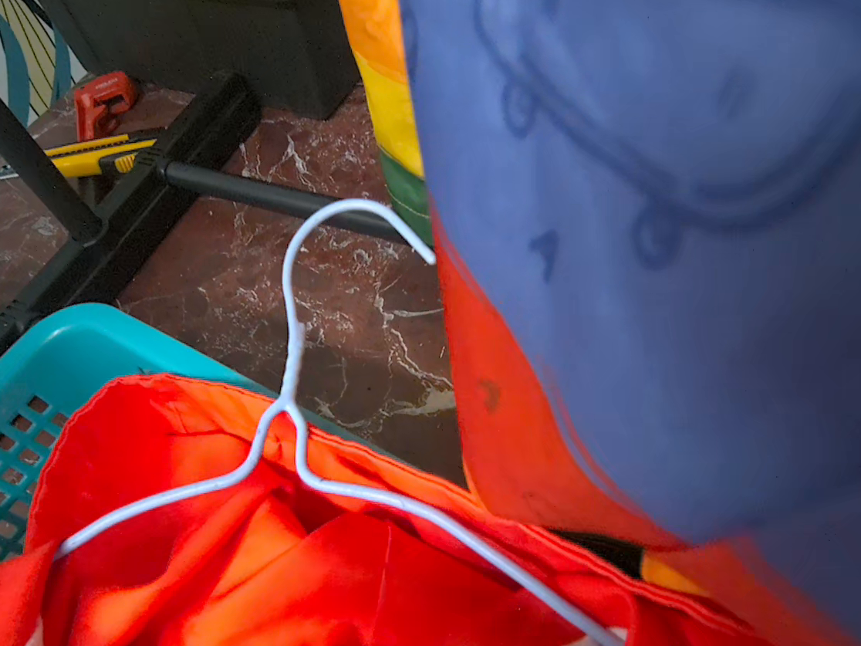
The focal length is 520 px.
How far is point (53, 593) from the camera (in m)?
0.159
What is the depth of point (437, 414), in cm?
31.6
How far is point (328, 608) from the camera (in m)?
0.161
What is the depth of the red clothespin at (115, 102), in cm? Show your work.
True size ≈ 6.1 cm
Opposite edges: (76, 113), (138, 96)
Apparent size = √((138 − 76)² + (113 − 96)²) = 64 px
Distance = focal length × true size / apparent size = 520 × 6.1 / 64 = 49.6 cm
